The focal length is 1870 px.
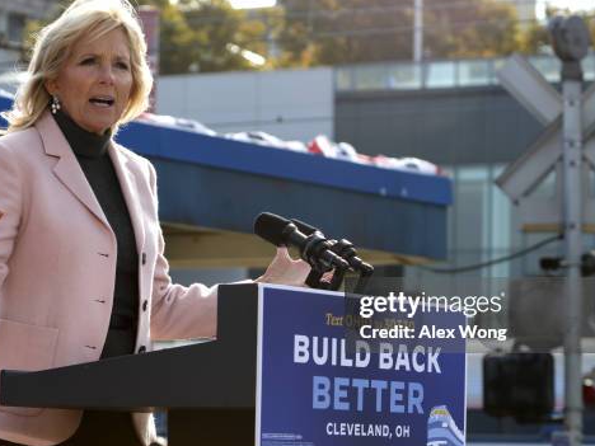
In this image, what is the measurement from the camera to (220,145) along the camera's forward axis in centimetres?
1250

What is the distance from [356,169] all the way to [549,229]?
2.19 metres

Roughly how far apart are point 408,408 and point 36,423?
0.73 m

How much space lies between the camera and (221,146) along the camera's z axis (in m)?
12.5

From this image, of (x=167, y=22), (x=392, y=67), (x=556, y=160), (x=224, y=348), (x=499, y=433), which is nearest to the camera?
(x=224, y=348)

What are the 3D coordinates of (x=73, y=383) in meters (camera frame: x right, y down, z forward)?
(-0.41, 0.30, 3.45)

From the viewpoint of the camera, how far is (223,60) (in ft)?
233

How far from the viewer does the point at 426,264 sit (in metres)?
15.8

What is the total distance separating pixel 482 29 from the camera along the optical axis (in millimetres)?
74056

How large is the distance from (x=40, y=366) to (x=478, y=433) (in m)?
30.2

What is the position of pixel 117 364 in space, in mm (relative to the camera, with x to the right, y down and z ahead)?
(-330, 259, 3431)

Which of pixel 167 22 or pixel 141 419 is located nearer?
pixel 141 419

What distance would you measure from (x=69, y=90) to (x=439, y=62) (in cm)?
3964

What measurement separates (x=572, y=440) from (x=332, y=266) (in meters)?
7.98

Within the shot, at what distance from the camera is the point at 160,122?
12.1 m

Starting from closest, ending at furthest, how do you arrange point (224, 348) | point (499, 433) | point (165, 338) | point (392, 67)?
point (224, 348)
point (165, 338)
point (499, 433)
point (392, 67)

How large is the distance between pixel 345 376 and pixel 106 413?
1.78 ft

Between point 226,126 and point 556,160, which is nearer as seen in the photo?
point 556,160

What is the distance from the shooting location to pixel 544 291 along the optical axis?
22.6 ft

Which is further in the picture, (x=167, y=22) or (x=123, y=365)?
(x=167, y=22)

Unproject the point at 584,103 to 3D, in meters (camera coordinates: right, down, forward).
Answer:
(1.78, -0.74, 11.63)

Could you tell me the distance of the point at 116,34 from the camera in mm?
3966

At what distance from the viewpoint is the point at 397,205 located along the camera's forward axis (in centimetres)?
1407
